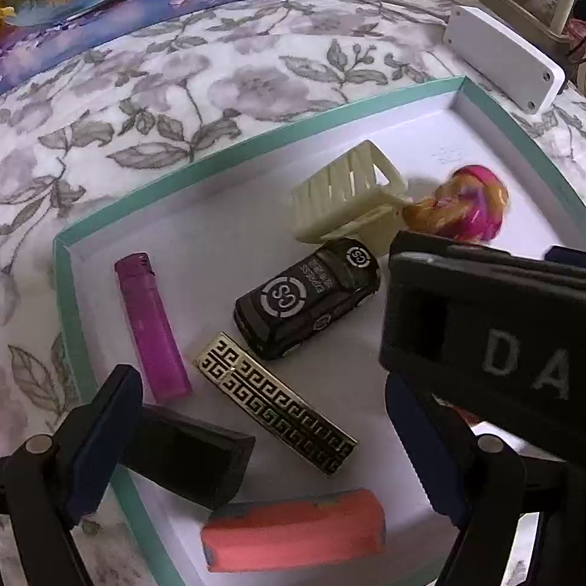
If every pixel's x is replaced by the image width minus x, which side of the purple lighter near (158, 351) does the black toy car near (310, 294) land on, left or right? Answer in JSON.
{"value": "left"}
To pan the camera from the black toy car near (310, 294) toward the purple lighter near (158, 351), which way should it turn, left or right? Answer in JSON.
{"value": "left"}
